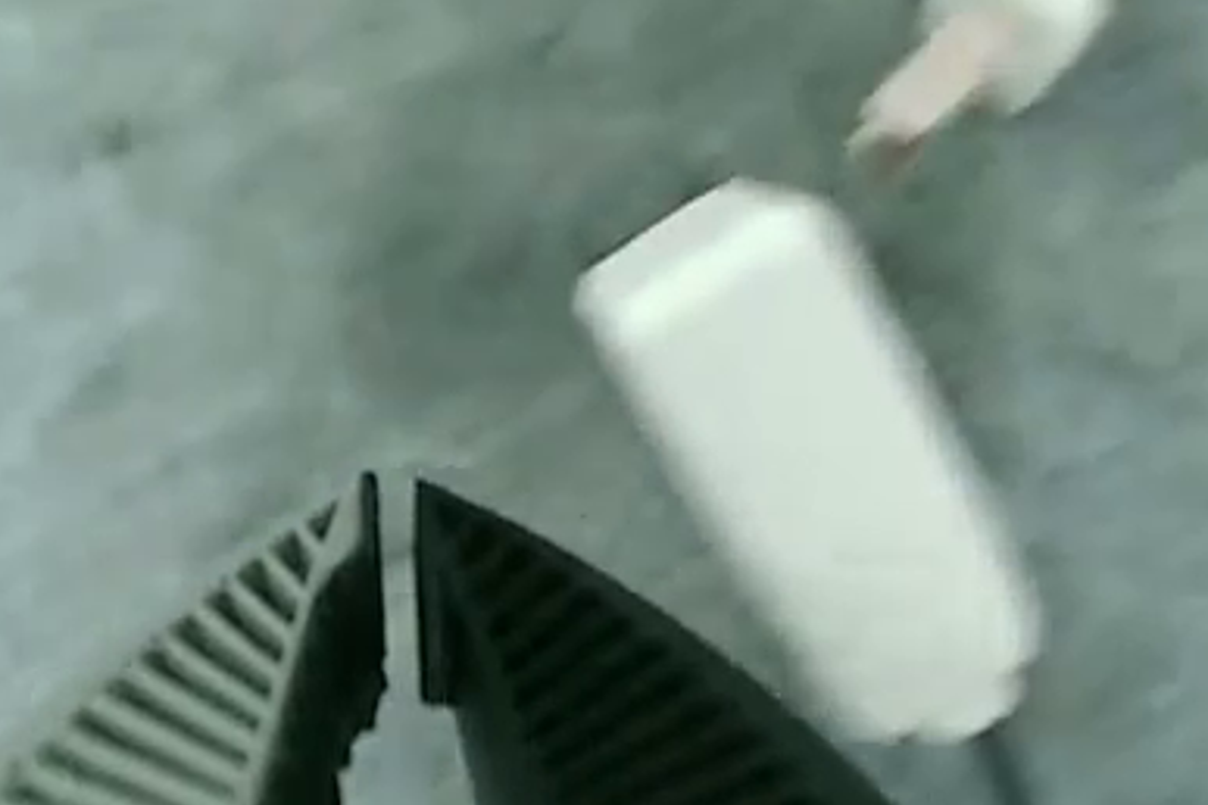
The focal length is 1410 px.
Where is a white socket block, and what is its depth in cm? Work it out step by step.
Location: (756, 347)
Edges: (678, 216), (982, 728)
Span in the image = √((982 − 678)² + (728 − 216)²) = 595 px
True span ≈ 5.7 cm
Distance from the camera = focal length × true span ÷ span in the image = 1410 × 5.7 ÷ 595 = 13.5 cm
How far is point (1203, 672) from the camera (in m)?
0.16
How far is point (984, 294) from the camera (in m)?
0.15
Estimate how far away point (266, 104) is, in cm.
14.6
